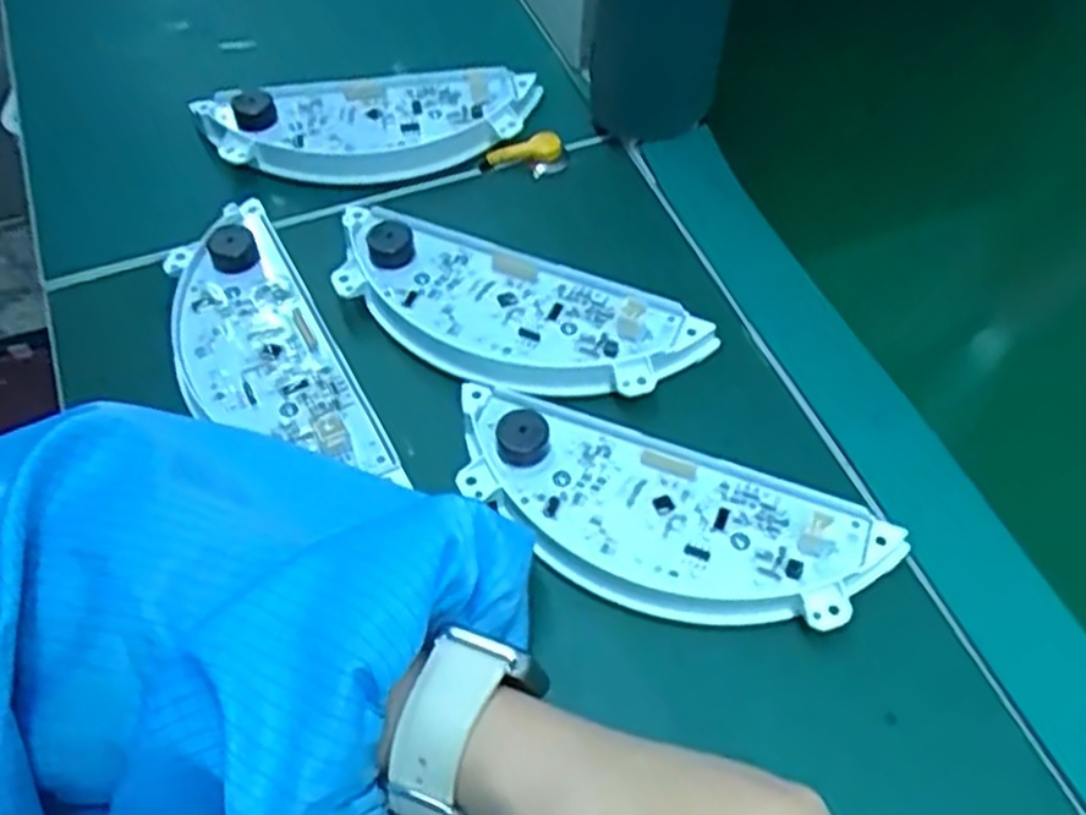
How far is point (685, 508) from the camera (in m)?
0.354
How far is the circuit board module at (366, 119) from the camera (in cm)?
49.4
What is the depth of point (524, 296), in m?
0.410
